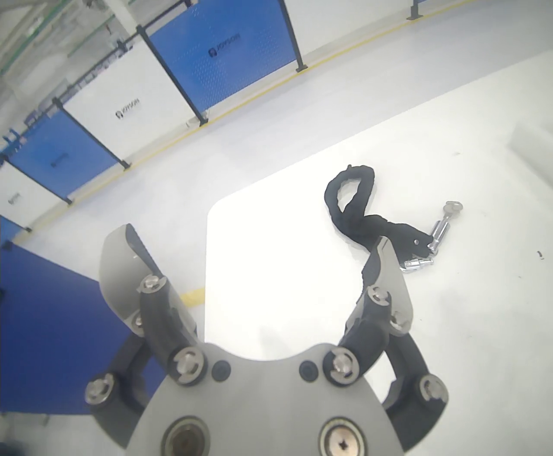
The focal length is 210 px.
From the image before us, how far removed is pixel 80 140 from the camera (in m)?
2.75

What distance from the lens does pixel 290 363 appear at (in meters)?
0.06

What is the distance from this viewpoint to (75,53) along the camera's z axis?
8.817 feet

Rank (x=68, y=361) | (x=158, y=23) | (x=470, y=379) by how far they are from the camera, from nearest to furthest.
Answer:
(x=470, y=379), (x=68, y=361), (x=158, y=23)

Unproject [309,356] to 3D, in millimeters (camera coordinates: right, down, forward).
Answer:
(13, 40, 63)

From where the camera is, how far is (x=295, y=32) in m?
2.25

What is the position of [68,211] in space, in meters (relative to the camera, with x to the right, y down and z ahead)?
(-3.459, -0.289, 3.382)

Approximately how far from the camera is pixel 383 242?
0.394 ft

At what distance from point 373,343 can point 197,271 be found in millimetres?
1404

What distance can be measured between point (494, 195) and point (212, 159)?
86.20 inches

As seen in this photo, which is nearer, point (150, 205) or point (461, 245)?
point (461, 245)

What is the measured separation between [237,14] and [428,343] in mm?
3047

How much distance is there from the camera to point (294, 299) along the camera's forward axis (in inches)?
12.68

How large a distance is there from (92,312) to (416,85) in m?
2.43

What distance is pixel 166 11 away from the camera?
1.98 m

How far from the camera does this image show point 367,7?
2129 mm

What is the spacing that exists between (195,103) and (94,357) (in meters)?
2.93

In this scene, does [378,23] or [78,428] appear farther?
[378,23]

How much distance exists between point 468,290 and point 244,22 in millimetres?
3002

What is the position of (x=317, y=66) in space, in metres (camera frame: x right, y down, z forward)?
(0.600, -1.970, 2.436)

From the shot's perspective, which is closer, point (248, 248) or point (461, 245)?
point (461, 245)

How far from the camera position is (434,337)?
0.23 metres

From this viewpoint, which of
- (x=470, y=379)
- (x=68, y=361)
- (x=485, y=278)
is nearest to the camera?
(x=470, y=379)
